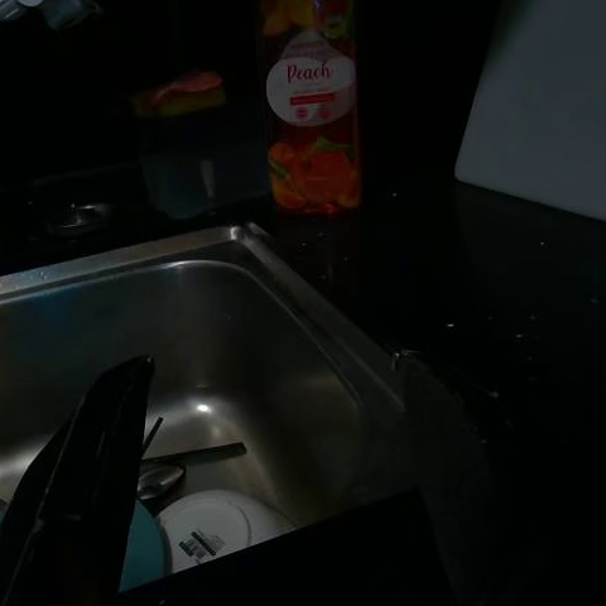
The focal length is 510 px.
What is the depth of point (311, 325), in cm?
38.0
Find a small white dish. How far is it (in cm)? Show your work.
Location: (205, 523)
Edges: (168, 538), (264, 506)
Span in pixels = sqrt((264 - 168)^2 + (538 - 506)^2) = 101 px
True span: about 8.2 cm
Distance from the camera = focal length * true span / span in pixels = 510 * 8.2 / 101 = 41.4 cm
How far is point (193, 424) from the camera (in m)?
0.570
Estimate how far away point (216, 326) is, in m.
0.535
